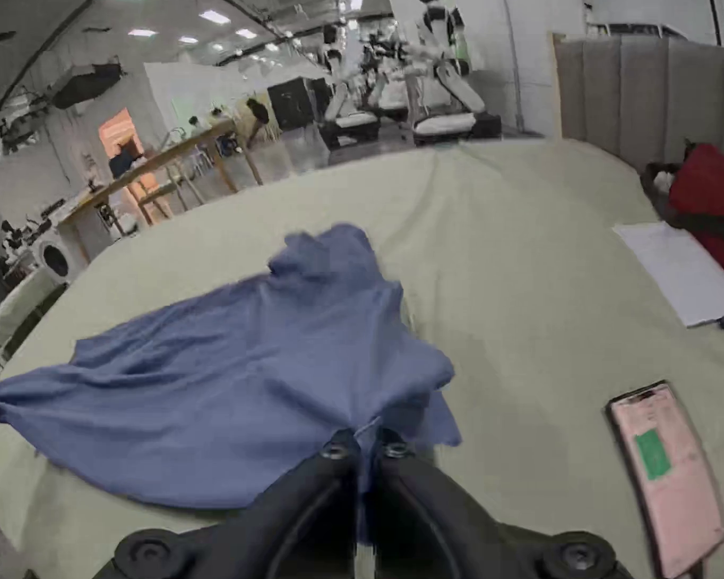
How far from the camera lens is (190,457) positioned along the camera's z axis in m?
0.184

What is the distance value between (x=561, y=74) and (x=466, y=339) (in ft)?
3.282

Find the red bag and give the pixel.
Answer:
(720,212)

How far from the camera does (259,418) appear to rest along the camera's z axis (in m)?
0.200

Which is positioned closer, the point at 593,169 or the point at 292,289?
the point at 292,289

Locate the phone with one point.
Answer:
[662, 487]

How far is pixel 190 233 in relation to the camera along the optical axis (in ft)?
2.586

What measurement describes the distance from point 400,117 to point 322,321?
4.760 metres

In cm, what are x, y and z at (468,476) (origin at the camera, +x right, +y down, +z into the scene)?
(7.8, 13.5, 18.2)

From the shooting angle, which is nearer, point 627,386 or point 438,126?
point 627,386

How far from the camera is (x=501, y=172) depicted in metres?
0.610

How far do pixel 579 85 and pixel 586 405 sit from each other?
0.936 m

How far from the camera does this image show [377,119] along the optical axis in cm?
333.3

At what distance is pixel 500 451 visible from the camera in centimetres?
18.9

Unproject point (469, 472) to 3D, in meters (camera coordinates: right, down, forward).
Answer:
(0.079, 0.133, 0.184)

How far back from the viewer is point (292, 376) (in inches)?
8.39

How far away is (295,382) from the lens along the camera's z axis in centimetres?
20.7

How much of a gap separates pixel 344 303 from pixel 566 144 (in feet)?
2.947

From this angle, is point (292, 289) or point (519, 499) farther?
point (292, 289)
